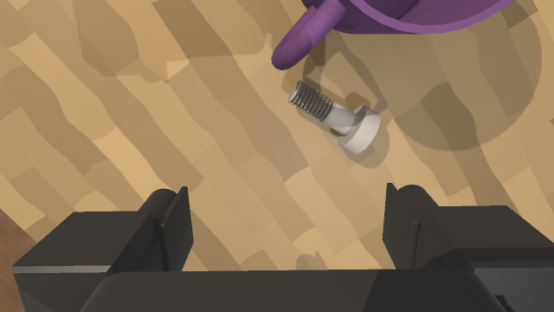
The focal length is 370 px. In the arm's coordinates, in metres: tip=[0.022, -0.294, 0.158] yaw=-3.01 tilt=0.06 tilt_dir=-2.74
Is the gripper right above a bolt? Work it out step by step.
Bolt: pixel (338, 118)
Spot straight below the gripper: (275, 129)
Gap right in the picture ≈ 0.039 m
Gap up in the picture ≈ 0.011 m
Picture right, in the arm's axes = (cos(yaw), sin(yaw)) = (cos(-3.01), sin(-3.01)) = (-0.991, -0.131)
Picture up, in the arm's axes = (-sin(yaw), cos(yaw)) = (0.131, -0.991)
Move = gap right × picture right + gap up × picture up = 0.039 × (-0.991, -0.131) + 0.011 × (0.131, -0.991) = (-0.037, -0.016) m
New position = tip + move = (0.022, -0.294) + (-0.037, -0.016) = (-0.015, -0.310) m
Length of the move = √((-0.037)² + (-0.016)²) = 0.040 m
Lined up (within 0.02 m)? 0.040 ≥ 0.02, so no
